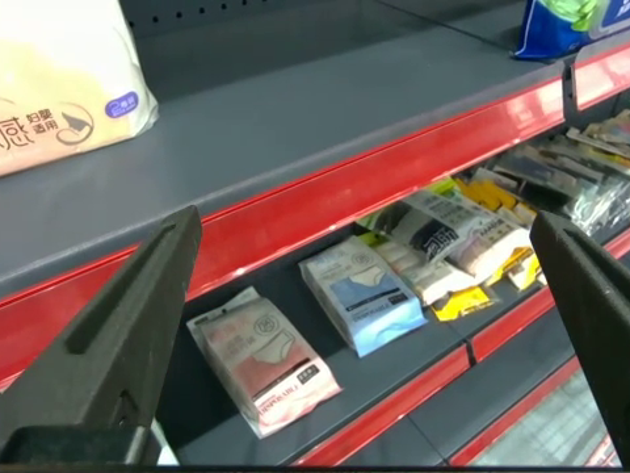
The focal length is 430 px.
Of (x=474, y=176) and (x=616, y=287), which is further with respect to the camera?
(x=474, y=176)

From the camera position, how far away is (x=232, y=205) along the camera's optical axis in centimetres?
25.4

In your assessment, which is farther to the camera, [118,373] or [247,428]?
[247,428]

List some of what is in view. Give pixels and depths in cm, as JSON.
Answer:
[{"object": "cream tissue pack", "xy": [24, 91], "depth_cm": 26.2}]

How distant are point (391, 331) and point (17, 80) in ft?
1.745

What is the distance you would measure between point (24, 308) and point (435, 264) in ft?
1.924

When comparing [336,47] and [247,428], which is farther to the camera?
[247,428]

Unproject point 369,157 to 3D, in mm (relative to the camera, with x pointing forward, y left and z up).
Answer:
(284, -36, 52)

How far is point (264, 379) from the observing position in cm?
57.7

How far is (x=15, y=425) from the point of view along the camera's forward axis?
0.214 ft

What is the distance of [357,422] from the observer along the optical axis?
0.574 m

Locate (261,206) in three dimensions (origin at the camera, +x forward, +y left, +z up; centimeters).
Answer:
(25.8, 3.2, 1.7)

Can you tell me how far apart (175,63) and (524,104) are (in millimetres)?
315

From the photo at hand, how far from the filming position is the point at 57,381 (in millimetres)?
72

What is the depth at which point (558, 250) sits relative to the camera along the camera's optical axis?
0.111 m

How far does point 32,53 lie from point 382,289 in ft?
1.732

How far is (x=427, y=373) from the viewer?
0.621 metres

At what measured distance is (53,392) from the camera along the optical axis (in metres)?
0.070
